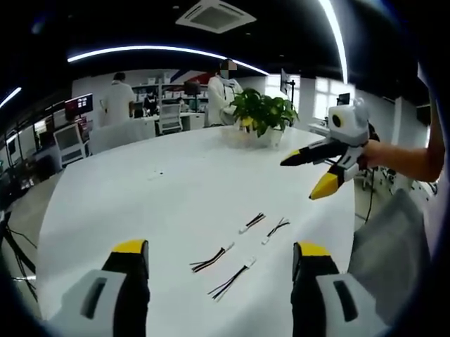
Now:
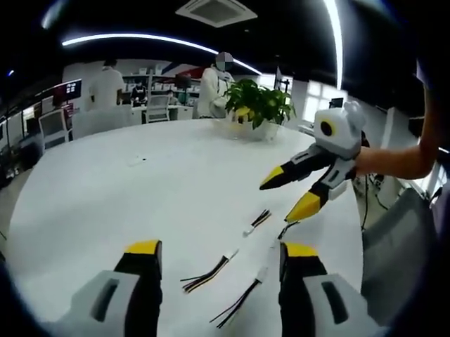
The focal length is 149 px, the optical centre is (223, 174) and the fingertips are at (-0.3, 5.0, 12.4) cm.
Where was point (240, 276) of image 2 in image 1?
[233, 262]
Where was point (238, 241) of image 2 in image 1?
[235, 237]
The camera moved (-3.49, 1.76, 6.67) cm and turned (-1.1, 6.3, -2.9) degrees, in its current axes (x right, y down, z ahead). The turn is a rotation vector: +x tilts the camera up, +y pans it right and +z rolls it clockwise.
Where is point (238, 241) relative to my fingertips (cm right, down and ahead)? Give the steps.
Same point in image 1: (235, 237)
Lens distortion: small
With the camera's turn undone = (235, 237) rotated by (1.1, -6.3, 2.9) degrees = (215, 234)
Disparity in x = 215 - 238 = -23 px
Pixels from centre = 215 - 223 = -8 px
Depth = (focal length * move right - pixels from centre * move ahead) / disparity = (149 * (-3.49) - (-8) * 6.67) / (-23) = (-520.01 - (-53.36)) / (-23) = -466.65 / (-23) = 20.3 cm
Right of the camera ≈ 2.1 cm
Down from the camera ≈ 10.0 cm
From the fingertips = (right, down, depth) - fingertips = (2.1, 10.0, 20.3) - (-0.3, 5.0, 12.4) = (2.4, 5.0, 7.9) cm
Between the fingers? no
